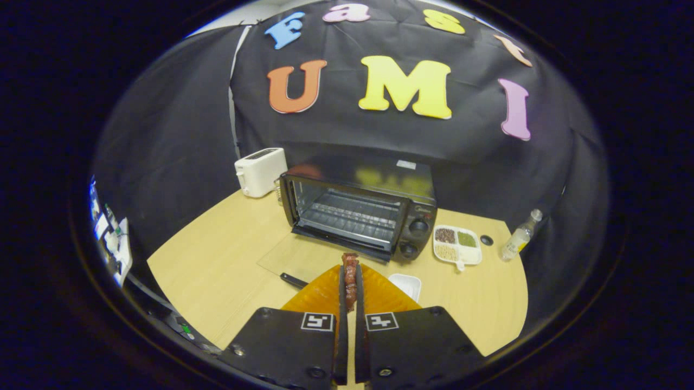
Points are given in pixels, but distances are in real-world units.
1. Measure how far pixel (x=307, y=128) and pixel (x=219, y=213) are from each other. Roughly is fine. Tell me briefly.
Close to 55 cm.
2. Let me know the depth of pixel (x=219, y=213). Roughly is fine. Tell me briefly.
52 cm or so.
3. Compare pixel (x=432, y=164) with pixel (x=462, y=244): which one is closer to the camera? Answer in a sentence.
Pixel (x=462, y=244) is closer.
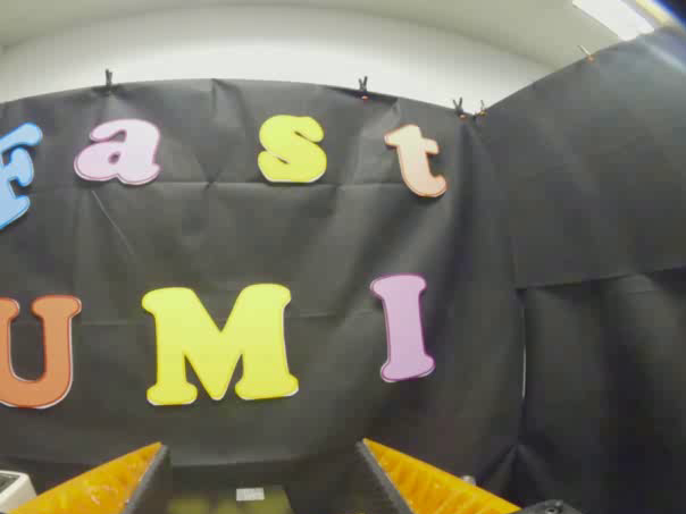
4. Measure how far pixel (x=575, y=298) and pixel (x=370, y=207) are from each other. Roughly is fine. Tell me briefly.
Close to 67 cm.
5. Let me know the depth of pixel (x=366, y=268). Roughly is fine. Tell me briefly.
94 cm or so.
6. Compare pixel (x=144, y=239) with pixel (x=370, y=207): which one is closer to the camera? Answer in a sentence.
Pixel (x=144, y=239) is closer.
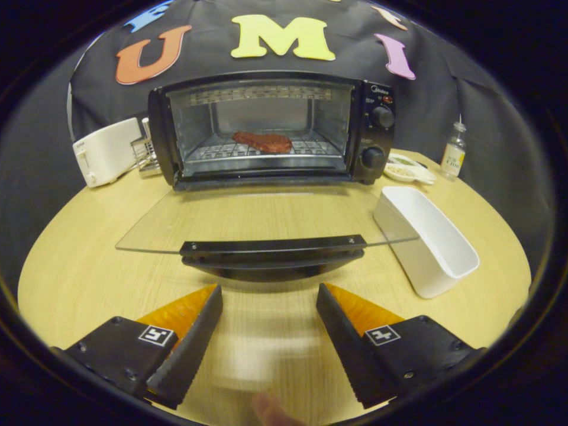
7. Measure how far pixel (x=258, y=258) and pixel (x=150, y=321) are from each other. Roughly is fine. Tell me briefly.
Close to 9 cm.
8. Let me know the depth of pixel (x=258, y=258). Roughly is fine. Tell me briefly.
13 cm or so.
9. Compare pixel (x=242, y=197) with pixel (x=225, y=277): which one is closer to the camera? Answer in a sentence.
Pixel (x=225, y=277) is closer.
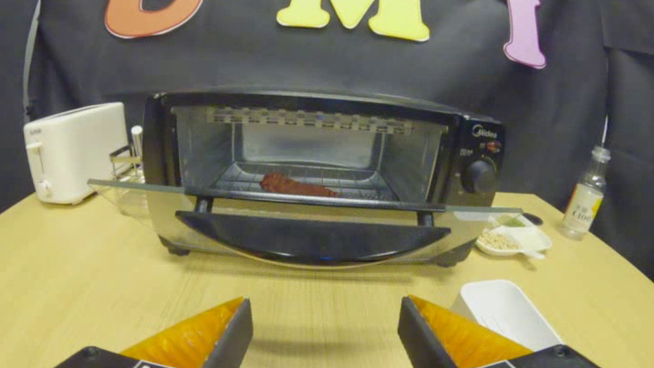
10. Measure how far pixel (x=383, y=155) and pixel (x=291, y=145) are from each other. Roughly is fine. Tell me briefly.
Close to 15 cm.
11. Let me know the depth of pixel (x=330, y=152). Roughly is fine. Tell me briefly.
47 cm or so.
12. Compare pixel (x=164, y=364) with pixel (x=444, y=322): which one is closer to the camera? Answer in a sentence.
Pixel (x=164, y=364) is closer.
